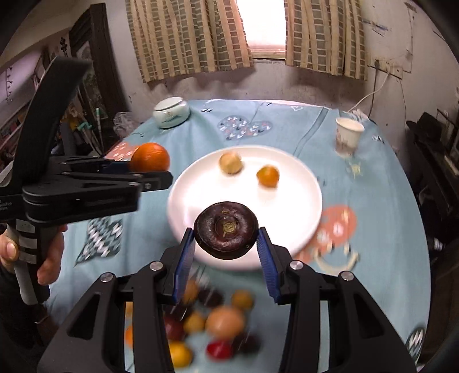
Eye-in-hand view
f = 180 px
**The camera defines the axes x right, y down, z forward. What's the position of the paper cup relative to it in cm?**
(26.2, -12.2, 29.6)

